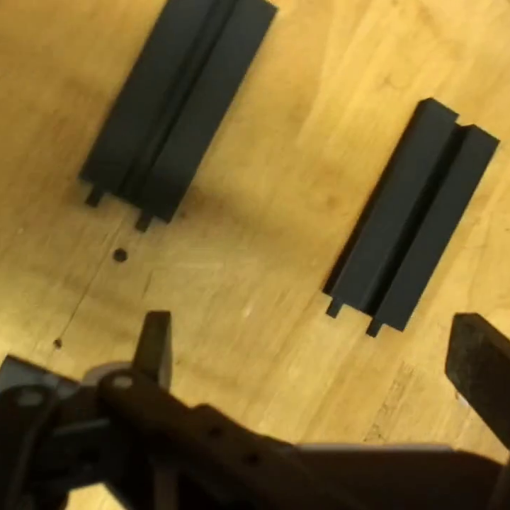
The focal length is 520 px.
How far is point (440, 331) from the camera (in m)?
0.394
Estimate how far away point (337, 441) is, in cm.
39.0
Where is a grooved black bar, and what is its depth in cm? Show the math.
Pixel: (477, 146)
Edges: (390, 325), (482, 130)
Size in the image = sqrt((482 - 390)^2 + (325 - 130)^2) = 216 px
Real size: about 15.3 cm
Depth = focal length * real size / size in the image = 520 * 15.3 / 216 = 36.8 cm
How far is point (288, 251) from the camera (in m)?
0.366
